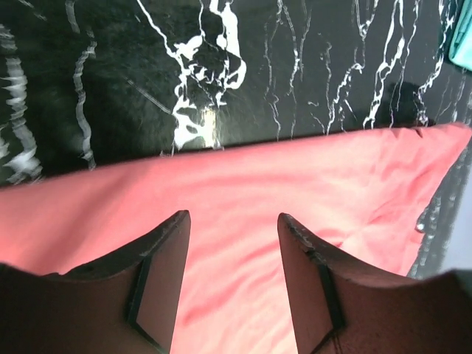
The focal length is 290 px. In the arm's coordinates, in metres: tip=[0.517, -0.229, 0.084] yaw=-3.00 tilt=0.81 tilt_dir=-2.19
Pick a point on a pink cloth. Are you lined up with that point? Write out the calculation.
Pink cloth: pixel (359, 187)
Spot straight below the gripper: (181, 184)
Gap right in the picture ≈ 0.209 m
Gap up in the picture ≈ -0.040 m
Picture right, in the arm's axes = (cos(yaw), sin(yaw)) = (cos(-3.00), sin(-3.00)) = (-0.990, -0.141)
Picture up, in the arm's axes = (-sin(yaw), cos(yaw)) = (0.141, -0.990)
Move = gap right · picture right + gap up · picture up = 0.209 · (-0.990, -0.141) + (-0.040) · (0.141, -0.990) = (-0.213, 0.010) m
Goal = tip + move = (0.517, -0.229) + (-0.213, 0.010) = (0.304, -0.219) m
Distance to move = √((-0.213)² + 0.010²) = 0.213 m
Lined up (within 0.02 m)? 0.213 ≥ 0.02, so no
